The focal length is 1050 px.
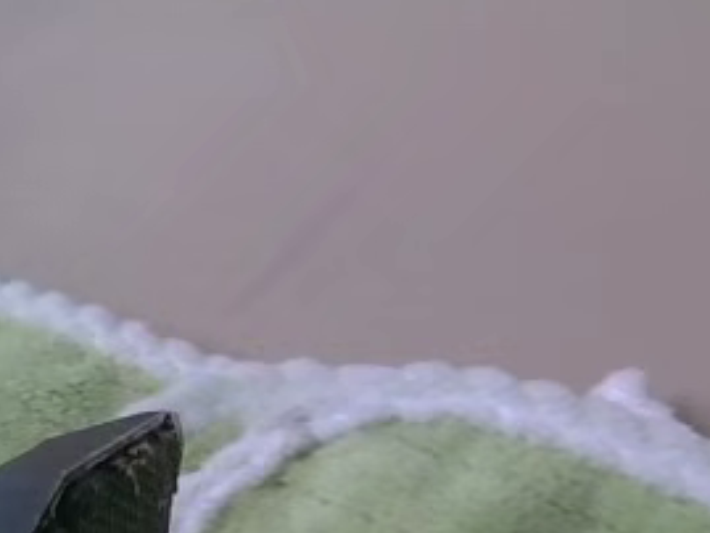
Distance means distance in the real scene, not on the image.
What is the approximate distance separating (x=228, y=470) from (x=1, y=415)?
0.158 ft

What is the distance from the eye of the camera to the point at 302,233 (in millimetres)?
221

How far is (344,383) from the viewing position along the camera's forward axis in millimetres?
178

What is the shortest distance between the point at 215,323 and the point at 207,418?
0.103 ft

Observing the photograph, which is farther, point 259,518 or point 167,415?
point 259,518

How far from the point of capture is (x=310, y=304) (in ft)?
0.659

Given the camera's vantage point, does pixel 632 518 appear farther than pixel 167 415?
Yes

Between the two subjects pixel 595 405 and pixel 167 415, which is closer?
pixel 167 415

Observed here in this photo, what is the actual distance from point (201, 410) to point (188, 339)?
1.06 inches

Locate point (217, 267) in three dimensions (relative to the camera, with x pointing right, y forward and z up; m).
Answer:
(-0.028, 0.217, -0.001)

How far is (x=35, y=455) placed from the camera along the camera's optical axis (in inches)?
3.24

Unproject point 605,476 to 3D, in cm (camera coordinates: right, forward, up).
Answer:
(3.8, 15.2, -3.1)

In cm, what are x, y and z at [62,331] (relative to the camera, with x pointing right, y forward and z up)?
(-5.6, 20.3, -1.3)

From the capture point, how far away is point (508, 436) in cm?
16.2

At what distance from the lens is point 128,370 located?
18.9 centimetres

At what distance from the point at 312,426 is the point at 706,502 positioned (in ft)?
0.205

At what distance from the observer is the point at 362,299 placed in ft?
0.656

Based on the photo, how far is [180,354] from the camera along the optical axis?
0.624ft

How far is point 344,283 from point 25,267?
0.073m

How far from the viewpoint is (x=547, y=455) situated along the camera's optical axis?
0.157m

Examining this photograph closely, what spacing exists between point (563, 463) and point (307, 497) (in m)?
0.039
